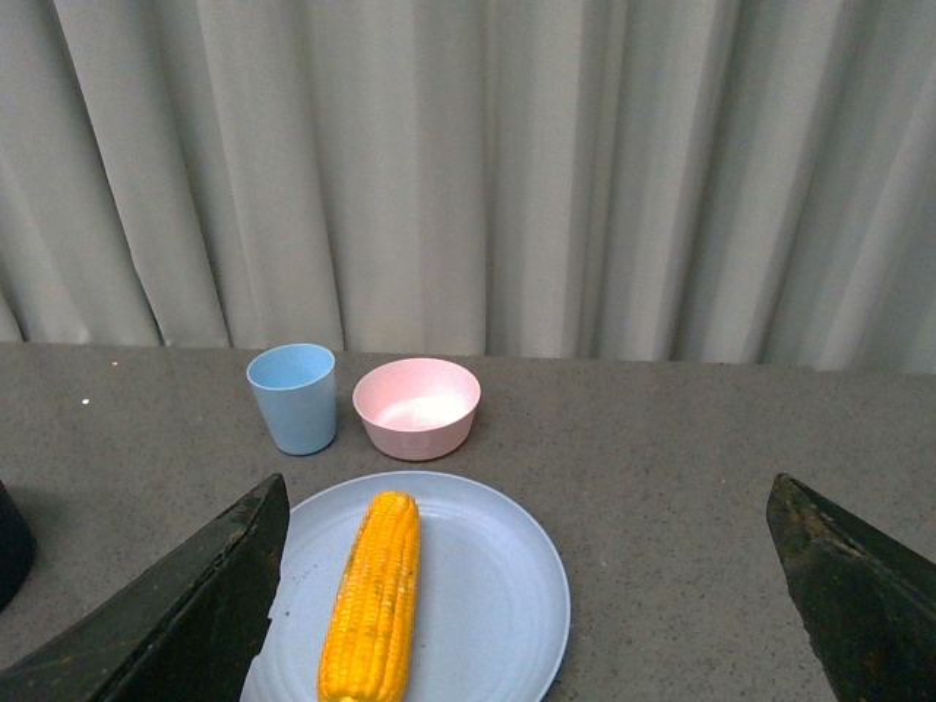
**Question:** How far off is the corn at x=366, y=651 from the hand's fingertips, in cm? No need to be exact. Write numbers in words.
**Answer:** twenty-six centimetres

